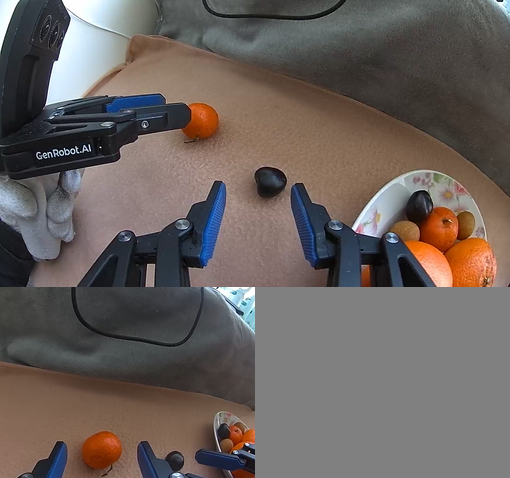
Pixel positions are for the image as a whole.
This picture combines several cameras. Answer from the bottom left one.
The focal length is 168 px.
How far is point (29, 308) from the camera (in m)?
0.159
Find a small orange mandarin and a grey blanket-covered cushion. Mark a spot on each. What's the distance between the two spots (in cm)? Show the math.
Small orange mandarin: at (102, 449), depth ≈ 13.8 cm
Grey blanket-covered cushion: at (81, 302), depth ≈ 15.2 cm
Offset across the image ≈ 14.6 cm
Depth offset = 15.2 - 13.8 = 1.4 cm
Total distance = sqrt(offset across the image^2 + depth offset^2) = sqrt(14.6^2 + 1.4^2) = 14.7 cm
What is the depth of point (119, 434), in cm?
18.8
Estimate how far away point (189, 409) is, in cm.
26.4
